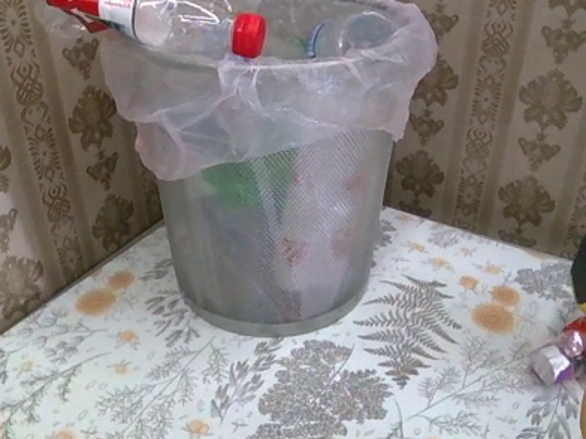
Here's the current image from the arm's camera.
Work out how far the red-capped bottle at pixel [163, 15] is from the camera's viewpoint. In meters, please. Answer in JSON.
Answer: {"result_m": 0.407}
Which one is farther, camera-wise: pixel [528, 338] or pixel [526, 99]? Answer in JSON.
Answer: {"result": "pixel [526, 99]"}
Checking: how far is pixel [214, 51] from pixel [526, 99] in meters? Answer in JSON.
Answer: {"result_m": 0.419}
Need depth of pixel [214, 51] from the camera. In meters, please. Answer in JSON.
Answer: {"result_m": 0.428}
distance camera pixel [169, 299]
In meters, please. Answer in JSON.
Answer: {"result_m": 0.618}
